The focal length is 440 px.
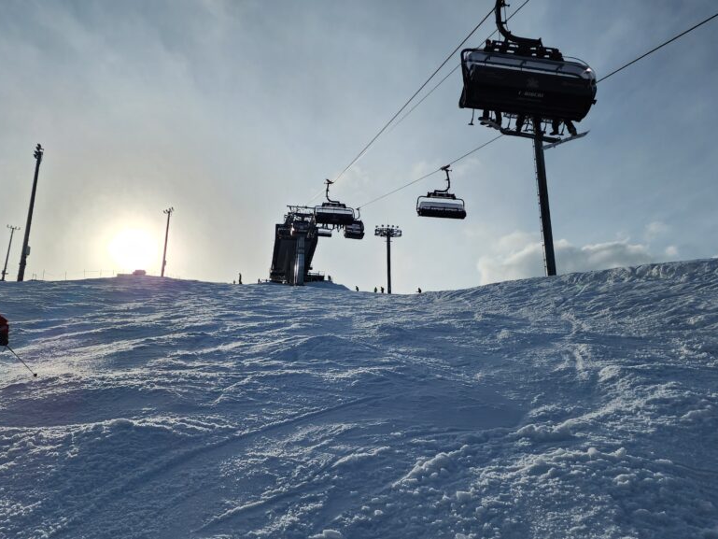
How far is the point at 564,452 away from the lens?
3678 millimetres

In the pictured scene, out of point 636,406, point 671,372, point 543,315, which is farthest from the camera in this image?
point 543,315

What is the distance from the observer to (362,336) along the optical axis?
29.5 ft

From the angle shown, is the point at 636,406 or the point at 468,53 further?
the point at 468,53

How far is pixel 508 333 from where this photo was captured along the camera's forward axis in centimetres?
885

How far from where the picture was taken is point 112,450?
3.75 metres

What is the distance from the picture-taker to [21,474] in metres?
3.41

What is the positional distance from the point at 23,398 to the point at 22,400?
0.25 ft

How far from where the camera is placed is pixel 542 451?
3773 mm

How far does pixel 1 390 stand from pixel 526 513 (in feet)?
20.2

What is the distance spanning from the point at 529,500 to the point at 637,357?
185 inches

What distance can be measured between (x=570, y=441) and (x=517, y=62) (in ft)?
52.0

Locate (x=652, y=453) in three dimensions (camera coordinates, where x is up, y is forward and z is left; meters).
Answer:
(-1.54, 3.69, -2.45)

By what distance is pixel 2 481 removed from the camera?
3.30m

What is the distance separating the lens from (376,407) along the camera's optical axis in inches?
193

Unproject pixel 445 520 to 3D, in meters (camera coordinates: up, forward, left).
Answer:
(-1.65, 2.87, -0.57)

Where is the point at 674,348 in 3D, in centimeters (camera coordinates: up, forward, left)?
(-127, 703, -503)

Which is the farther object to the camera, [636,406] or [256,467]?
[636,406]

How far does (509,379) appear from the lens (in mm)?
6057

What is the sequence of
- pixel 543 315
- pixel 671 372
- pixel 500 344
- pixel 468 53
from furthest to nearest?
pixel 468 53
pixel 543 315
pixel 500 344
pixel 671 372

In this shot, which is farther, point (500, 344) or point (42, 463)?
point (500, 344)

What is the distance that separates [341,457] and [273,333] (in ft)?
19.2

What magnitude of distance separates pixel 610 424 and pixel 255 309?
10450 mm
